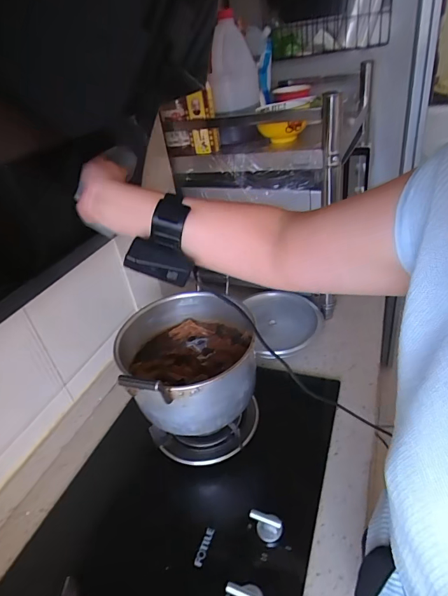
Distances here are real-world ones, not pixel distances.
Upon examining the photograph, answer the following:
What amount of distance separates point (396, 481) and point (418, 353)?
0.091 metres

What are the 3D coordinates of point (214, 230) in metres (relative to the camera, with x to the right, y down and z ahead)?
(-0.011, -0.074, 0.415)

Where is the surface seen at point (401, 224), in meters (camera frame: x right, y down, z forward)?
(0.128, -0.053, 0.272)

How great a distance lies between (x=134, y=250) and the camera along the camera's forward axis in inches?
15.53

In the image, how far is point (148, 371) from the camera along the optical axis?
0.645m

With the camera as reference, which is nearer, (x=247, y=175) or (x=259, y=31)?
(x=247, y=175)

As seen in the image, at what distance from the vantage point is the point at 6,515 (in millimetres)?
618

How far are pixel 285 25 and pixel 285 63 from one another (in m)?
0.099

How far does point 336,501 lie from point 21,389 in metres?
0.556

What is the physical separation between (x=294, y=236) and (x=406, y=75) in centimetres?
112.3

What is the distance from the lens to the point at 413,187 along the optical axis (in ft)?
0.870

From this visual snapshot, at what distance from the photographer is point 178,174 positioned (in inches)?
33.64

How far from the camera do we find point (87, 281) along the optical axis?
75.4 centimetres

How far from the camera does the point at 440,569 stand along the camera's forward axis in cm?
23.9

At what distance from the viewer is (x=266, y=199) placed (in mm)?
855

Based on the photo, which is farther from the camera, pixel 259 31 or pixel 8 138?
pixel 259 31

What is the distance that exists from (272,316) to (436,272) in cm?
68.4

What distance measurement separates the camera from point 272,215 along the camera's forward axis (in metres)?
0.412

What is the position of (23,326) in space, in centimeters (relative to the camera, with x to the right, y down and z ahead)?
(-34.8, 4.9, 65.3)

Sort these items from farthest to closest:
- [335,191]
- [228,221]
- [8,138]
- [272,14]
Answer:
[272,14] > [335,191] > [8,138] > [228,221]

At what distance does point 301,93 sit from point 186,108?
439mm

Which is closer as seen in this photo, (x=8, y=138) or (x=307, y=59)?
(x=8, y=138)

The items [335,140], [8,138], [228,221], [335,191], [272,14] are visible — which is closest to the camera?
[228,221]
